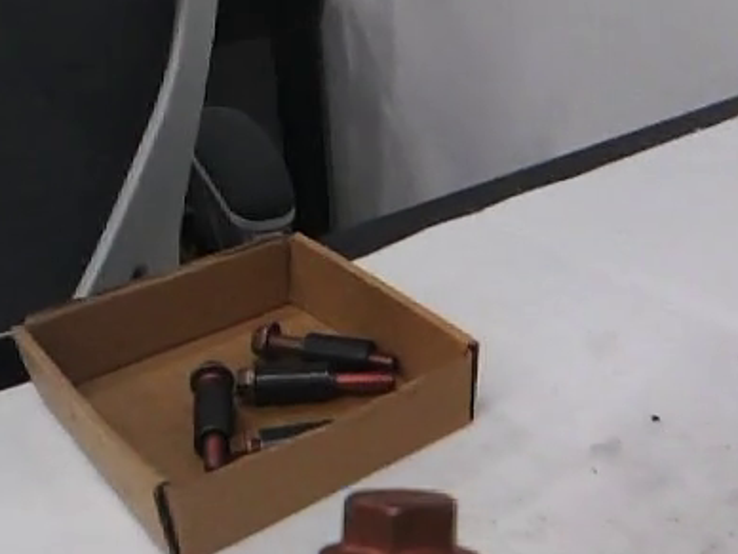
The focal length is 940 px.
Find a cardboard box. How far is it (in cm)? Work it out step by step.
Location: (109, 358)
Edges: (85, 454), (399, 294)
Size in pixels = √((399 − 85)² + (454 − 294)²) = 352 px
True size ≈ 16.6 cm
Depth = focal length × true size ÷ size in pixels = 940 × 16.6 ÷ 352 = 44.3 cm
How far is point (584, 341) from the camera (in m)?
0.480
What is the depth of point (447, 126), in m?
1.277
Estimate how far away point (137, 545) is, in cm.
38.1
